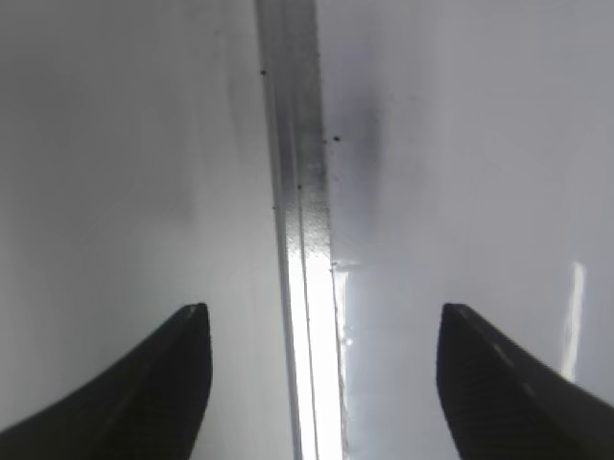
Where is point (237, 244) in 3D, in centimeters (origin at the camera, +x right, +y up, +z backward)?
(-2.7, -1.2, -18.5)

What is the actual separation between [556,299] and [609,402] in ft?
0.20

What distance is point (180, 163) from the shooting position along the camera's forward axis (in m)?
0.18

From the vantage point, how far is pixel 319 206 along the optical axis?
183 millimetres

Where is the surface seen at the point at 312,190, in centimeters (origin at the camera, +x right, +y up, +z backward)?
(0.2, 0.9, -18.1)

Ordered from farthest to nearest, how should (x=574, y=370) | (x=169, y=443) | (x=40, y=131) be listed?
(x=574, y=370) > (x=40, y=131) > (x=169, y=443)

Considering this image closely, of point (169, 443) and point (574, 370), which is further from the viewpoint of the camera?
point (574, 370)

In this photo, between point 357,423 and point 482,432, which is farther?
point 357,423

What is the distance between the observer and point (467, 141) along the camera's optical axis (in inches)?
7.22

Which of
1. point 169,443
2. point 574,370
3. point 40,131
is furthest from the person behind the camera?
point 574,370

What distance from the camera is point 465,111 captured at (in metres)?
0.18

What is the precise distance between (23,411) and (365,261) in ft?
0.49

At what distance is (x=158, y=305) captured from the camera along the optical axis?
0.614ft

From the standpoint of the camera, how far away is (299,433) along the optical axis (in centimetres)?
20.3

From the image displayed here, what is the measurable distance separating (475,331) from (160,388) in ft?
0.21

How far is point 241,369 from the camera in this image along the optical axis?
196mm

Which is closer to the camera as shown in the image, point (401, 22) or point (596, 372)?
point (401, 22)

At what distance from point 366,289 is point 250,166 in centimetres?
6.8

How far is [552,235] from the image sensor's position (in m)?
0.20

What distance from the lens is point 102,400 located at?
7.8 cm

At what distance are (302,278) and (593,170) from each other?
12.4cm

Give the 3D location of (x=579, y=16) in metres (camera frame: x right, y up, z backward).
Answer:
(0.102, 0.074, -0.178)

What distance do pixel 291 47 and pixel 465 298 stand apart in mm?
122
